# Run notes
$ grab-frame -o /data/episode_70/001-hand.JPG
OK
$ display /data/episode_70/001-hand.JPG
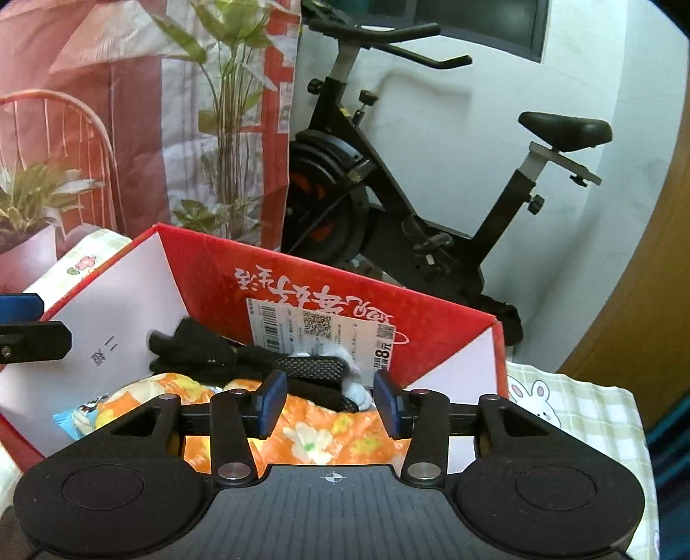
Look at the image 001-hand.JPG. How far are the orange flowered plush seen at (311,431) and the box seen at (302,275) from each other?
Roughly 116 millimetres.
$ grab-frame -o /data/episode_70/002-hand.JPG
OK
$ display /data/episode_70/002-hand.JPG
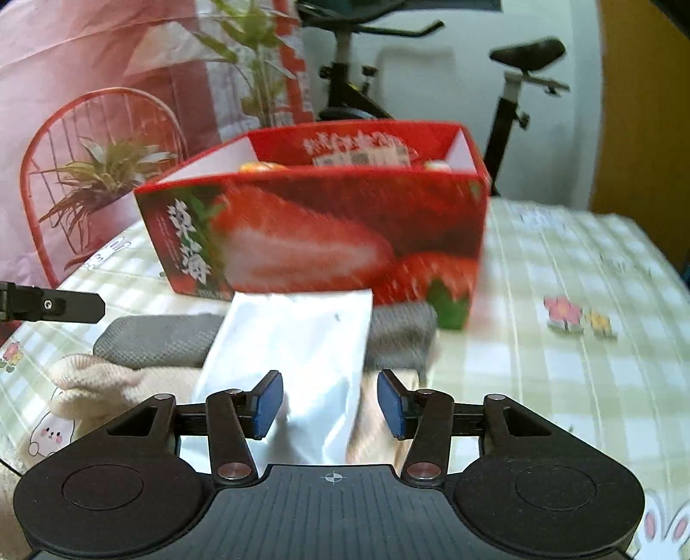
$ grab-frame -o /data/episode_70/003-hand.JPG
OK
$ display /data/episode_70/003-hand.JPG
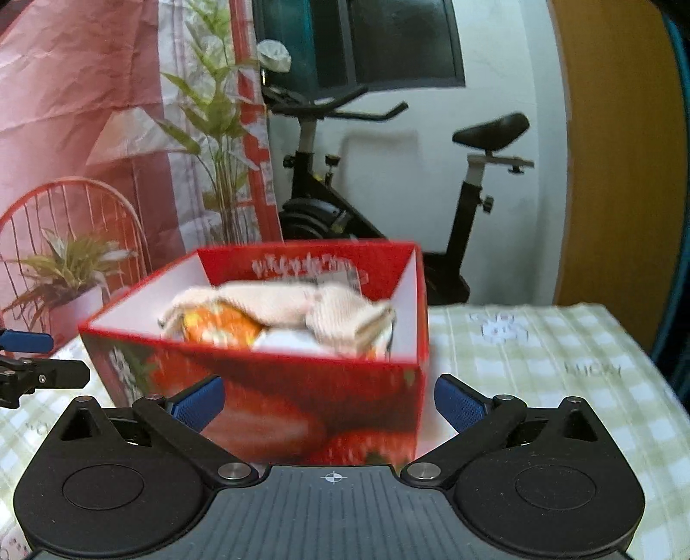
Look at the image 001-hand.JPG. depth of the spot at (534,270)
Roughly 1007 millimetres.
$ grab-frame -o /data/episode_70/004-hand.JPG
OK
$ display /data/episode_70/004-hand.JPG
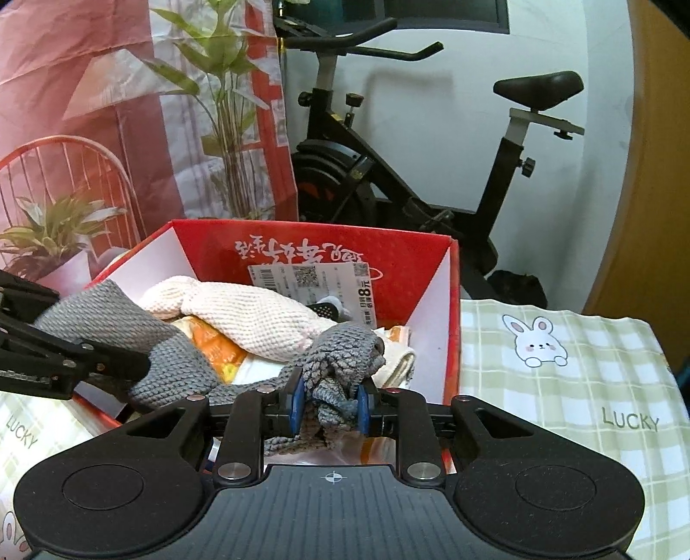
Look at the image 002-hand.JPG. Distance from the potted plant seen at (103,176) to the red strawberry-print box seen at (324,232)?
Roughly 595 millimetres.
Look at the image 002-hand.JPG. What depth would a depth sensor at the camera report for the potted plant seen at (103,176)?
Roughly 518 millimetres.
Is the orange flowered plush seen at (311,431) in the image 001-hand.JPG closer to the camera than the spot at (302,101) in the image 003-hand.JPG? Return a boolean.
True
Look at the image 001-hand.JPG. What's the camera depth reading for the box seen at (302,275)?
Roughly 246 millimetres.
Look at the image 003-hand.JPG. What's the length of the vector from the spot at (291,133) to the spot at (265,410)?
Roughly 1228 millimetres.
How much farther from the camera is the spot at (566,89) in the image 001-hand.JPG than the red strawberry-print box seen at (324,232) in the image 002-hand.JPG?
406 millimetres.
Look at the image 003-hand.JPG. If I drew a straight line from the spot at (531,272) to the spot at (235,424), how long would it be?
Roughly 1270 millimetres.
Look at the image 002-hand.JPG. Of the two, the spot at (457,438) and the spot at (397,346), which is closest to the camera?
The spot at (457,438).
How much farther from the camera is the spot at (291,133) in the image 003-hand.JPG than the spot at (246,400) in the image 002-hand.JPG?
1074 millimetres.
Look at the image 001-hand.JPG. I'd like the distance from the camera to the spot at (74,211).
Roughly 429 millimetres.
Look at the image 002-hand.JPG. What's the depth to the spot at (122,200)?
Roughly 577 millimetres.
